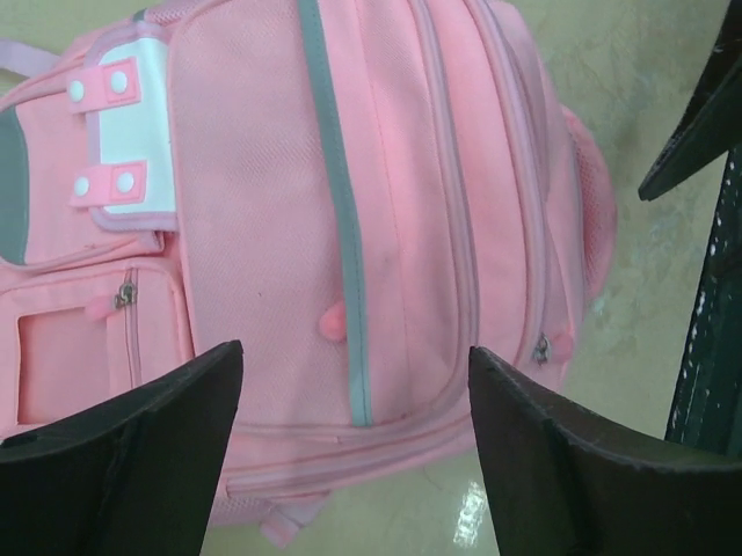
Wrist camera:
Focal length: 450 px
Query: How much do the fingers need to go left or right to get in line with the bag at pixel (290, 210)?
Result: 33 mm left.
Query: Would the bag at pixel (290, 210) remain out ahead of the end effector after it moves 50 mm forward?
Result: Yes.
